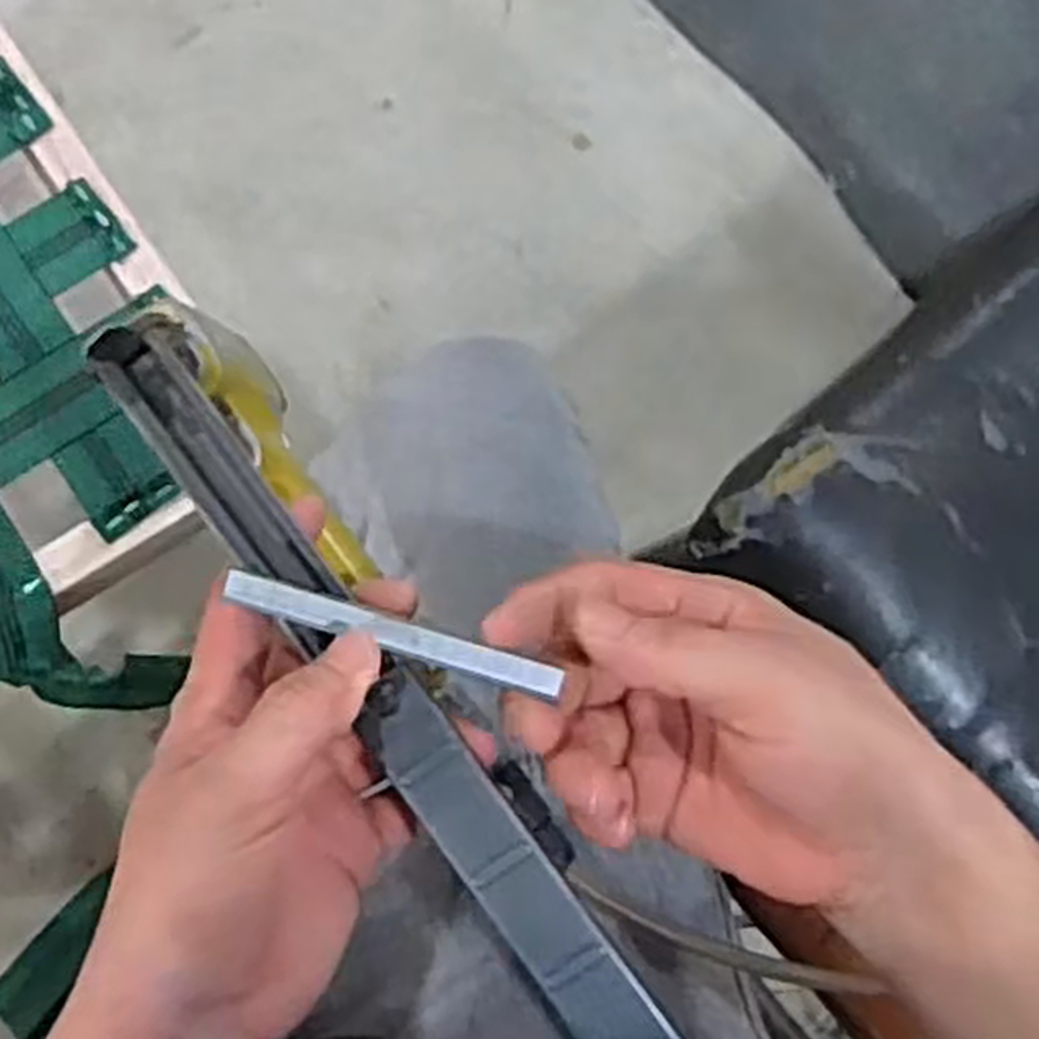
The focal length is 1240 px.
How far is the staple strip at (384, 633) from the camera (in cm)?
39.7
